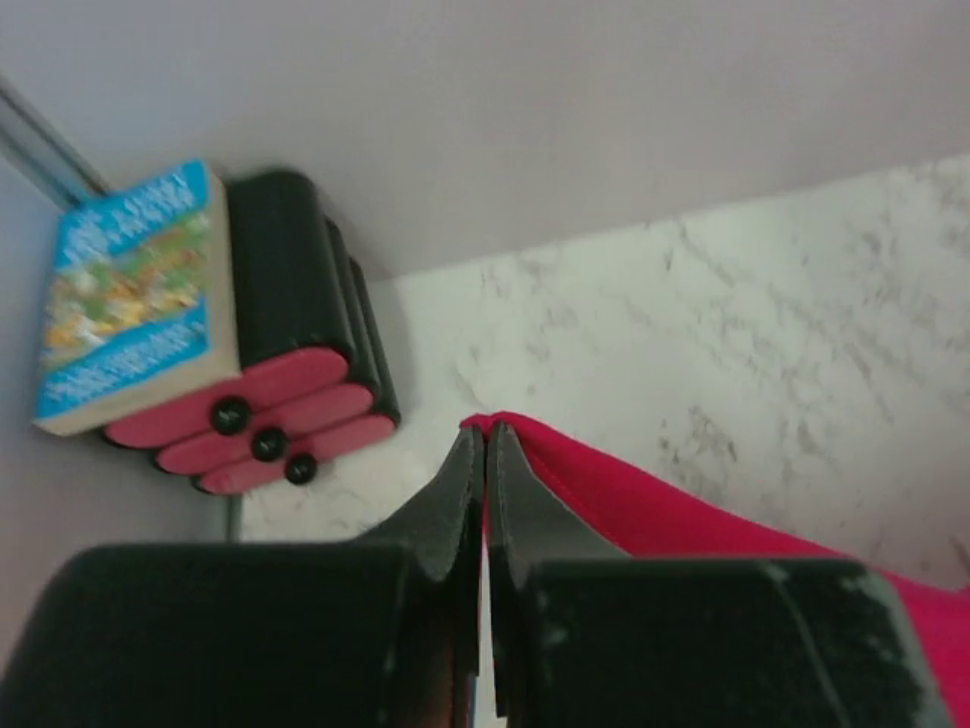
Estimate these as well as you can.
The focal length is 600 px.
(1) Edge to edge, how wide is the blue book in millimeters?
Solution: roughly 141 mm
